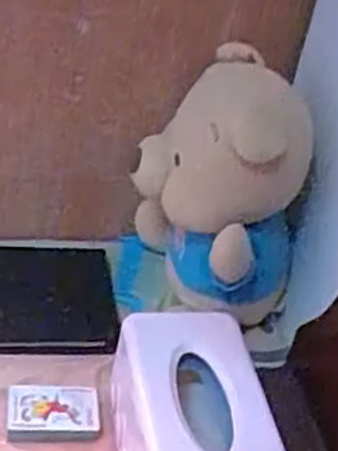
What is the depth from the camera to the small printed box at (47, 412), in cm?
84.1
